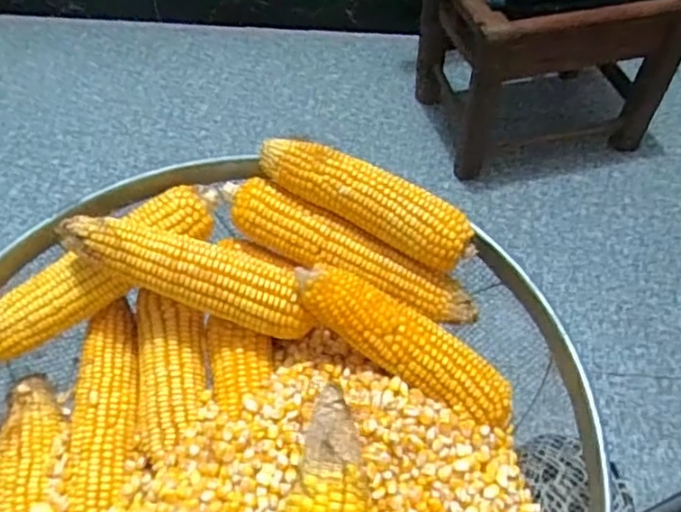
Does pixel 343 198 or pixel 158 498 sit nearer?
pixel 158 498

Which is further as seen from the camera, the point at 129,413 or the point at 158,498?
the point at 129,413

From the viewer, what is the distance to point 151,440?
0.473m

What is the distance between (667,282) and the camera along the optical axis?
98.0 centimetres

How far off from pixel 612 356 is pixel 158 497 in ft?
2.347

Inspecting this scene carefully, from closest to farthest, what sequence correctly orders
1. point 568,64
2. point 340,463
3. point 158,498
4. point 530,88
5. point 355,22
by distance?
1. point 340,463
2. point 158,498
3. point 568,64
4. point 530,88
5. point 355,22

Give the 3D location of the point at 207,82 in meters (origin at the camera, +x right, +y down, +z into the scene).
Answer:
(-0.272, -0.355, 1.257)

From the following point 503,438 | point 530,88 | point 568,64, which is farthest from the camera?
point 530,88

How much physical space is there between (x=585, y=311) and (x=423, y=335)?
22.60 inches

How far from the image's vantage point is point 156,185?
1.850ft

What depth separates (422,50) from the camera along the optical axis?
115.1 centimetres

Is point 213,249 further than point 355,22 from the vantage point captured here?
No

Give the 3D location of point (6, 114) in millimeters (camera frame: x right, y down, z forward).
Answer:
(-646, -275, 1189)

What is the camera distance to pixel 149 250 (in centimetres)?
47.1

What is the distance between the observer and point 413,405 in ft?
1.537

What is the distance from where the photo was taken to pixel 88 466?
461mm

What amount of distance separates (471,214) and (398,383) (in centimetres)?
64.6

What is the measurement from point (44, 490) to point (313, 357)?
8.86 inches

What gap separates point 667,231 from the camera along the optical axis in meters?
1.036

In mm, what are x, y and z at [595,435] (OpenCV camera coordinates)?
(176, 124, 424)

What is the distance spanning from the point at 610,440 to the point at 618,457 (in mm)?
24

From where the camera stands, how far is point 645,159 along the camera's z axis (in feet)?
3.698

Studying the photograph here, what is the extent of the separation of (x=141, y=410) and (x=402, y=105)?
34.92 inches
